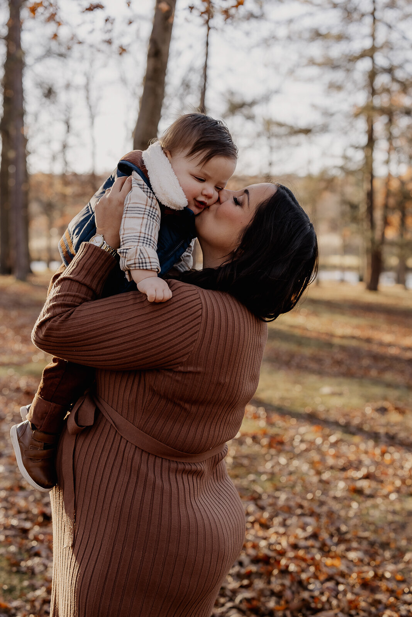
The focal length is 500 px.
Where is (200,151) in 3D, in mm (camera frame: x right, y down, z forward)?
(-25, -692, 2180)

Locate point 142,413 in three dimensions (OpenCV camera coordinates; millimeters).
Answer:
(-218, 361, 1695)

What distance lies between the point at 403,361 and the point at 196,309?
1052 centimetres

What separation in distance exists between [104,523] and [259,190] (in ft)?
4.42

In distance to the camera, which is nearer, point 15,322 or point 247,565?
point 247,565

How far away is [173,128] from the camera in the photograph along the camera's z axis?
2229mm

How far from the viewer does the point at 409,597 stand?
379cm

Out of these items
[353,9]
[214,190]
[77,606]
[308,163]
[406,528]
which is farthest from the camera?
[308,163]

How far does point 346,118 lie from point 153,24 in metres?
16.5

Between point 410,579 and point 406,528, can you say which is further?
point 406,528

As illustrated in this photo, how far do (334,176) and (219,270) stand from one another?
800 inches

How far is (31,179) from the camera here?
2927 centimetres

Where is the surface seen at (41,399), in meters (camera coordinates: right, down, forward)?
(-0.66, 0.37, 1.99)

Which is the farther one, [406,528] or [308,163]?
[308,163]

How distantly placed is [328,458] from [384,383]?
3.80 metres

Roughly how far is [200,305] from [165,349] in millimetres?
198

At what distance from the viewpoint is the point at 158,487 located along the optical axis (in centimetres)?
172

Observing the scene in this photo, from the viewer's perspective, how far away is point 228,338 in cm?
173

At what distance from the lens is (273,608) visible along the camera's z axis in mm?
3564

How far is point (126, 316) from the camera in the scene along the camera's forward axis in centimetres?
163

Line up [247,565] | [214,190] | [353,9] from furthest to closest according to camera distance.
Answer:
1. [353,9]
2. [247,565]
3. [214,190]

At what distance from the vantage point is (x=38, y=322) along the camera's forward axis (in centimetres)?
170

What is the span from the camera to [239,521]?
6.68 ft
